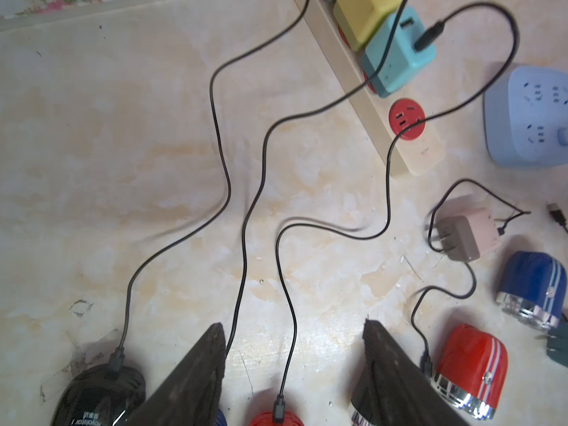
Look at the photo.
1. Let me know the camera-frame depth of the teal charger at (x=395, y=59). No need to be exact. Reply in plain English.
In this image, the depth of the teal charger at (x=395, y=59) is roughly 0.18 m.
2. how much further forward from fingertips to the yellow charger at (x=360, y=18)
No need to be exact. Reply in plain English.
Ignoring sideways offset, the yellow charger at (x=360, y=18) is ahead of the fingertips along the tool axis by 0.16 m.
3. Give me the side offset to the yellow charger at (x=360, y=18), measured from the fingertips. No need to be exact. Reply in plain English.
Centering the tool tip on the yellow charger at (x=360, y=18) calls for a sideways translation of 0.05 m right.
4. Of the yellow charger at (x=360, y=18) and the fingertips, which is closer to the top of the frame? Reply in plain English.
The yellow charger at (x=360, y=18) is nearer the top of the frame than the fingertips.
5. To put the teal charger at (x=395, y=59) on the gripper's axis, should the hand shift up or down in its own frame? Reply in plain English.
In the gripper frame, pointing straight at the teal charger at (x=395, y=59) requires the gripper to move up.
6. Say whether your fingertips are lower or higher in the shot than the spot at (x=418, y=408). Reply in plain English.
In the shot, the fingertips appear higher than the spot at (x=418, y=408).
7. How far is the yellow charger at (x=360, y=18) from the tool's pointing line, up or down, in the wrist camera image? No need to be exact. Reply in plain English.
On the wrist cam picture, the yellow charger at (x=360, y=18) is away from where the fingers aim, vertically, by 0.13 m up.
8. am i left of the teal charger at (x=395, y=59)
yes
